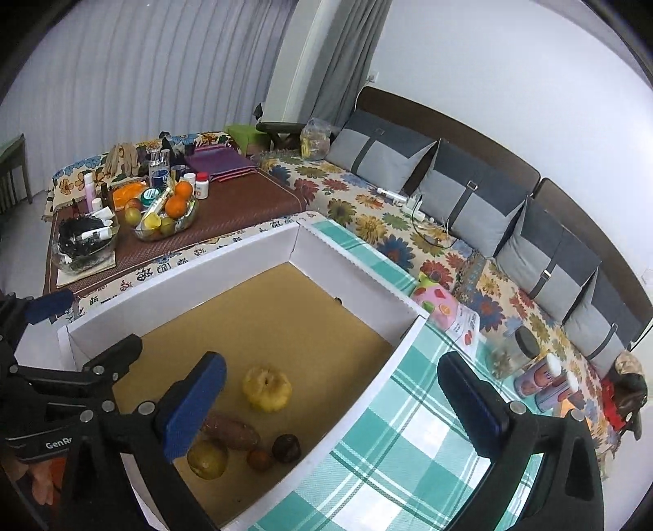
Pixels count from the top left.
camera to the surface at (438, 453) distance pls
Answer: 12.6 inches
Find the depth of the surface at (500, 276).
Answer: 40.7 inches
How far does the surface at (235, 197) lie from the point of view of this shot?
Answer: 33.0 inches
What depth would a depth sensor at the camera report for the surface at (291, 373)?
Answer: 14.4 inches
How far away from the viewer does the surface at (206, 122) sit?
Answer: 86.5 inches
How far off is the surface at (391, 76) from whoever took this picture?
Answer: 49.8 inches
